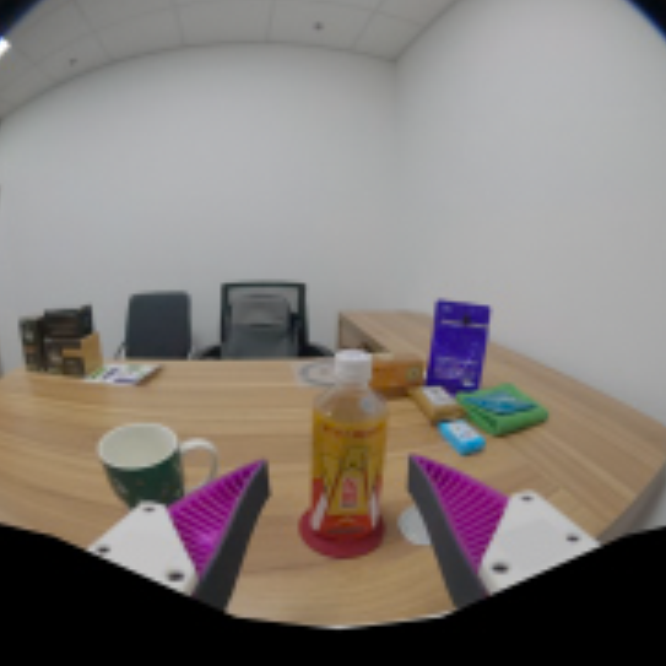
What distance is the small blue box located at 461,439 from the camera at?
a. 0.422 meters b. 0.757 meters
a. 0.422 meters
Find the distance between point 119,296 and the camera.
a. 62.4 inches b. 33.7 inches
a. 62.4 inches
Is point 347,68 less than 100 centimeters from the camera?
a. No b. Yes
a. No
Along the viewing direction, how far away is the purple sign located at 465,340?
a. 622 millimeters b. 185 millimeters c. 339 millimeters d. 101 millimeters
a. 622 millimeters
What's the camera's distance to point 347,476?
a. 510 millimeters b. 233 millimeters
b. 233 millimeters
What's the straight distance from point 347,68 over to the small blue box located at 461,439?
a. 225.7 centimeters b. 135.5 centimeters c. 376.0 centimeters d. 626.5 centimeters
a. 225.7 centimeters
